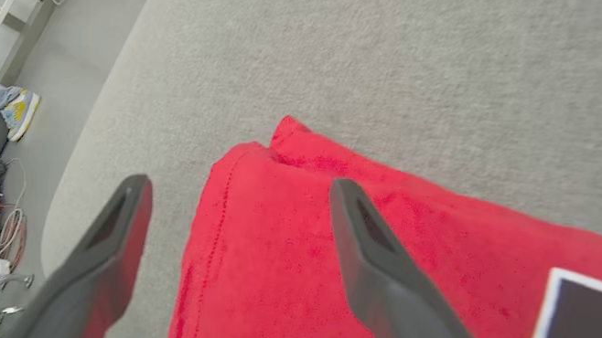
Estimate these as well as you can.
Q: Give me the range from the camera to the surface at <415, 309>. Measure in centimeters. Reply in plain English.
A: By my estimate, the surface at <415, 309> is 7.6 cm from the camera.
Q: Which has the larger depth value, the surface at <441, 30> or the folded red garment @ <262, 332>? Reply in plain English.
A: Between the folded red garment @ <262, 332> and the surface at <441, 30>, the one that lies farther from the camera is the surface at <441, 30>.
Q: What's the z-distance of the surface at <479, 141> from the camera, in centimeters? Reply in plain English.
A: The surface at <479, 141> is at a depth of 20.0 cm.
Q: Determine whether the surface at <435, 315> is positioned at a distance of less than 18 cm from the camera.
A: yes
